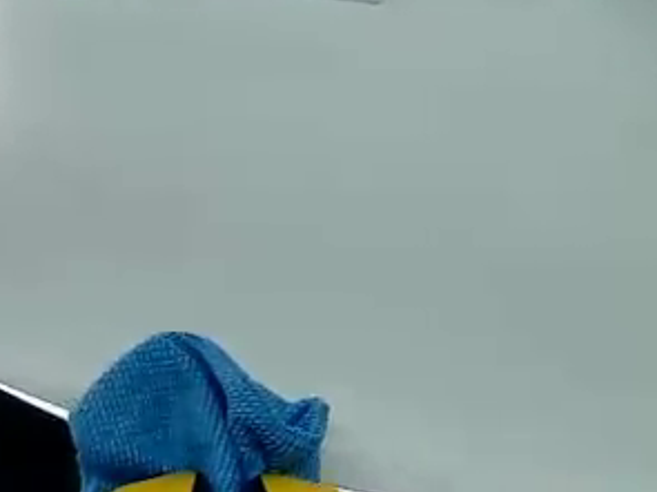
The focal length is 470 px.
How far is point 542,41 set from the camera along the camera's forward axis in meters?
0.312

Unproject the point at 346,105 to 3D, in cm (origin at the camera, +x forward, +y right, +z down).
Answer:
(23.6, 1.2, -7.2)

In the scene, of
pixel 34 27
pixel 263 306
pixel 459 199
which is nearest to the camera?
pixel 263 306

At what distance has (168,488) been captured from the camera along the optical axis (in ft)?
0.286

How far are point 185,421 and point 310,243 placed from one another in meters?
0.092

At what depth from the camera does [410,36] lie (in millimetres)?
290

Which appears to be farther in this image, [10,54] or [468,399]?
[10,54]

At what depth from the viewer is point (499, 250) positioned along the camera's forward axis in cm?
18.6

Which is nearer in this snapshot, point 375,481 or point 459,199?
point 375,481

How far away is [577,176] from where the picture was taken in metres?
0.220

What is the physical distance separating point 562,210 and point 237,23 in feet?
0.763

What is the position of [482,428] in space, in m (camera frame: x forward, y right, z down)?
(0.142, 0.054, 0.058)

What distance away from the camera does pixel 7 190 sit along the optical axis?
18.9 centimetres

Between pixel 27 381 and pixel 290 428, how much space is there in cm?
9.9

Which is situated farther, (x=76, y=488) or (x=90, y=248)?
(x=90, y=248)

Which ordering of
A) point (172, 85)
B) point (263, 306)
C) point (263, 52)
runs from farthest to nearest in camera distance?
point (263, 52), point (172, 85), point (263, 306)

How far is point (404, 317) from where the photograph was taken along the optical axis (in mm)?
165

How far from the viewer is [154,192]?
192 mm

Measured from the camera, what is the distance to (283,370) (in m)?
0.149

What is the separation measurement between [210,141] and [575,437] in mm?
200

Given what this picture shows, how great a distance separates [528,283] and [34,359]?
0.191 metres

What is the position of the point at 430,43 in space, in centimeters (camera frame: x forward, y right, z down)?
(28.7, 7.4, -13.2)

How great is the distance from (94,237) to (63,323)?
42 millimetres
